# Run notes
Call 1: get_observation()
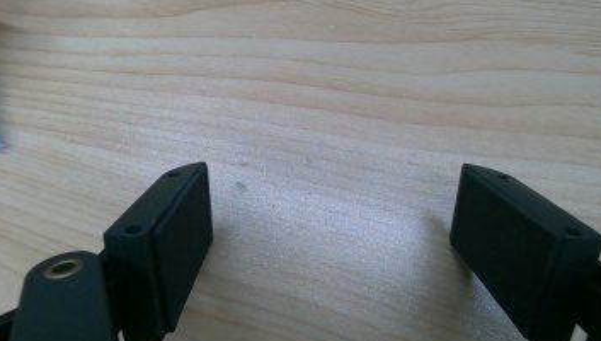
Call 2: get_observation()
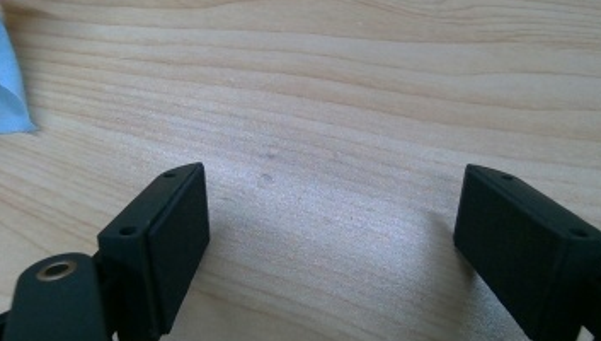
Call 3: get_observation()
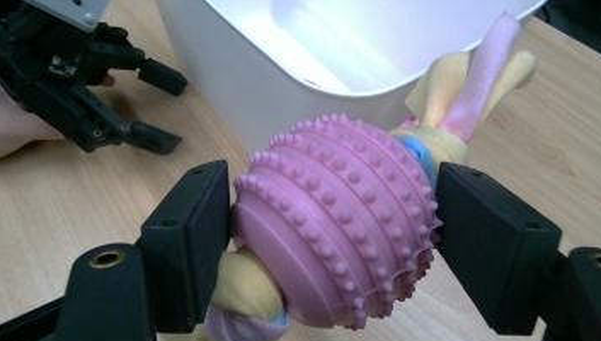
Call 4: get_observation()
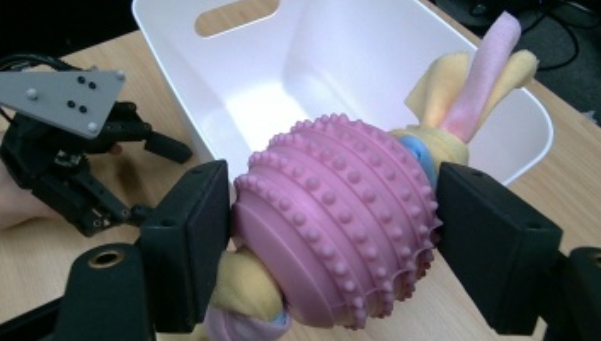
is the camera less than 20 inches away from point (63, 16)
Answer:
no
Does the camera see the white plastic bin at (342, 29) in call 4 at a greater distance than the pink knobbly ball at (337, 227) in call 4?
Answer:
yes
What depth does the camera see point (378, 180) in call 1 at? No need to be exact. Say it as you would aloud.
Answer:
four inches
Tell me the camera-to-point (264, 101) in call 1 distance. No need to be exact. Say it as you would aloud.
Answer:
five inches
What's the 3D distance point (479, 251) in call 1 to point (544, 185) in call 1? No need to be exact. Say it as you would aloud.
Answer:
two inches
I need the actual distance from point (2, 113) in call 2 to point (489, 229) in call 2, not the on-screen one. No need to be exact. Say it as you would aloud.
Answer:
six inches
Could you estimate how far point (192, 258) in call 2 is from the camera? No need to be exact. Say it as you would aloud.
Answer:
three inches
